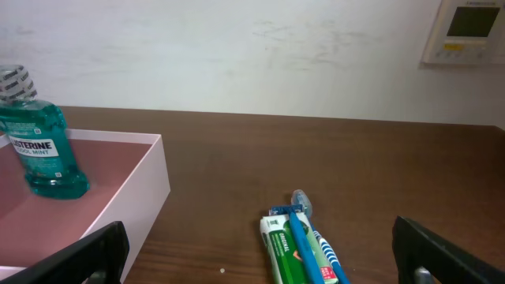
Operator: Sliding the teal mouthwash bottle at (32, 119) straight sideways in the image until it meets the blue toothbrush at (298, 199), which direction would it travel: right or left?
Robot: right
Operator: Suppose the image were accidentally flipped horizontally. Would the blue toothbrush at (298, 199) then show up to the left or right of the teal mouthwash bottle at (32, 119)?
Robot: left
